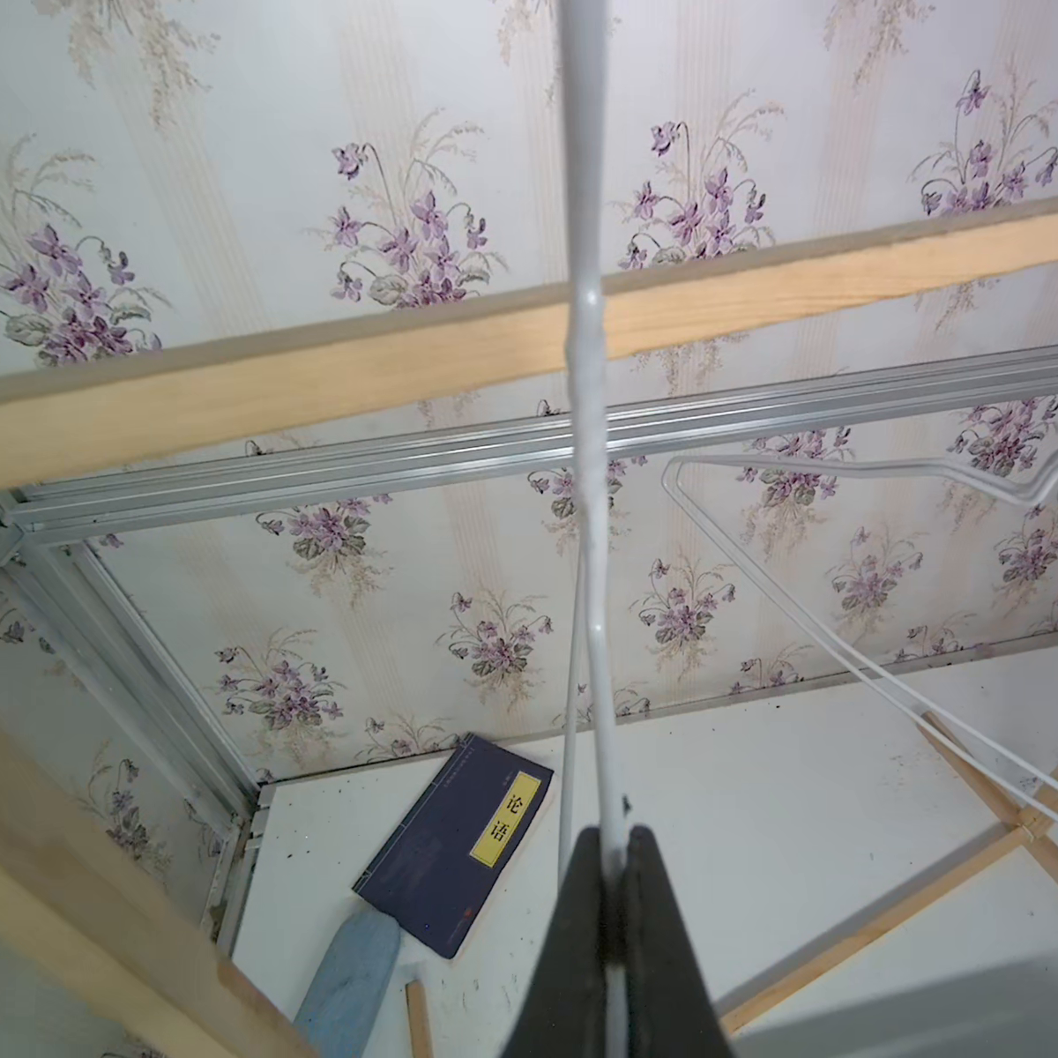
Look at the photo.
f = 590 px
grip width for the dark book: 12.0 centimeters
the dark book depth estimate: 58.5 centimeters
